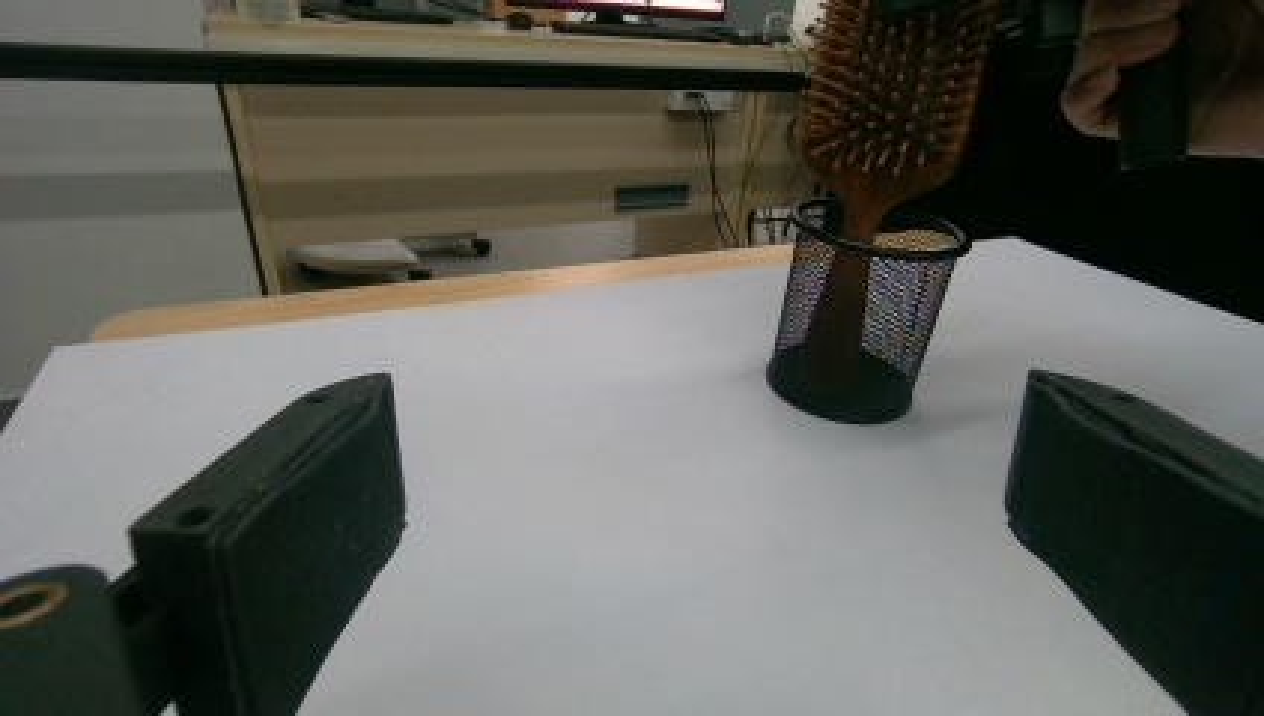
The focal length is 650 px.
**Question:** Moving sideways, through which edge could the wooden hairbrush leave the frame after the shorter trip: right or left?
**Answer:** right

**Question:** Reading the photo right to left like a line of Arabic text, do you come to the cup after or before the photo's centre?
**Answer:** before

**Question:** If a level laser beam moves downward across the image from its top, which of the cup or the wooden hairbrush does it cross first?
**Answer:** the wooden hairbrush

